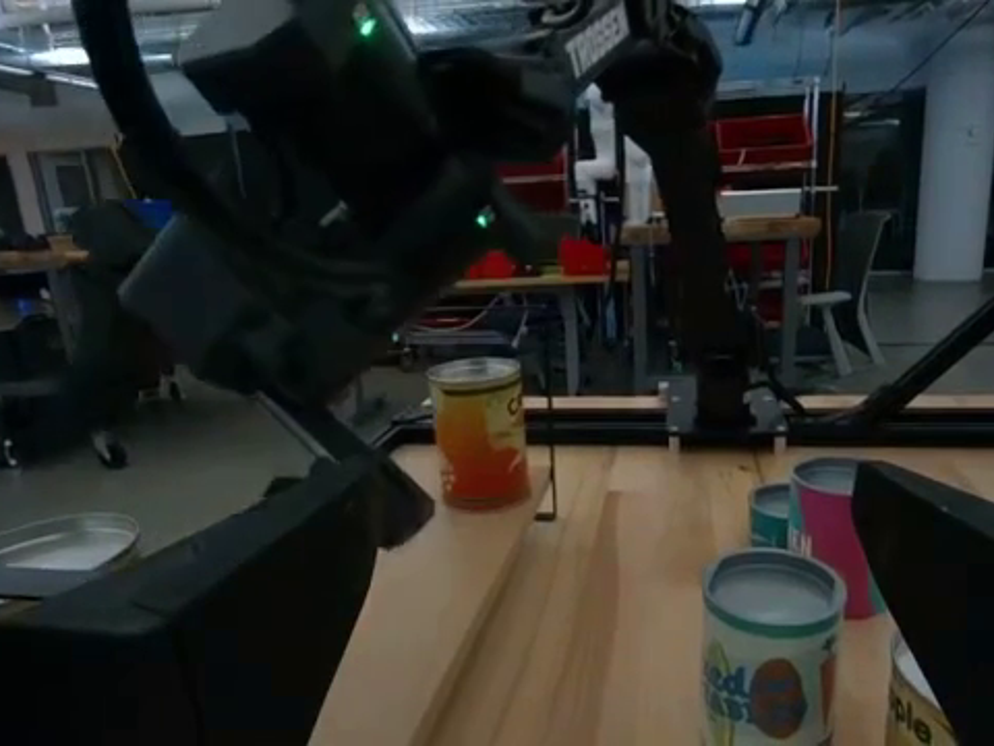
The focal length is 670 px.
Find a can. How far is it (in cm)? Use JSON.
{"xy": [773, 593], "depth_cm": 30.6}
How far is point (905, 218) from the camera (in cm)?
514.0
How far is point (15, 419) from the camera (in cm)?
325.8
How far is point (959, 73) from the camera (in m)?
4.812
